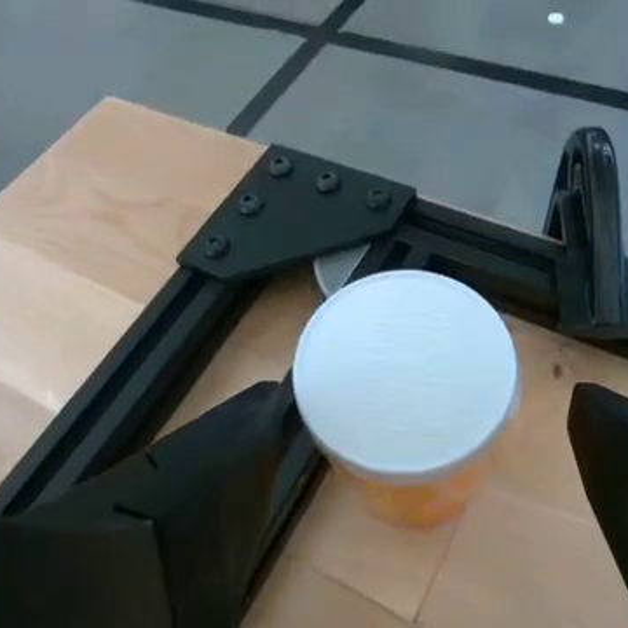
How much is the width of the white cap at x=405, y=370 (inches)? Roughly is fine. ~2 inches
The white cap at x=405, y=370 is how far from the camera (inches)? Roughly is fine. ~5 inches
